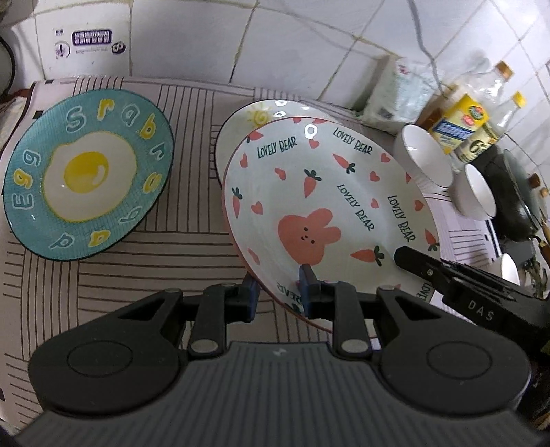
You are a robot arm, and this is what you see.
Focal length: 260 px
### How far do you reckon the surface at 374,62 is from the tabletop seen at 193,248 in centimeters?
About 36.6 centimetres.

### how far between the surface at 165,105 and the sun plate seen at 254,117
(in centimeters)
About 11.6 centimetres.

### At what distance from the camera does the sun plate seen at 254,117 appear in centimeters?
About 28.7 centimetres.

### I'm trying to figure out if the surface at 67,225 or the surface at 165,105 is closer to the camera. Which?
The surface at 67,225.

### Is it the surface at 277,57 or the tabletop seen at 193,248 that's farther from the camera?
The surface at 277,57.

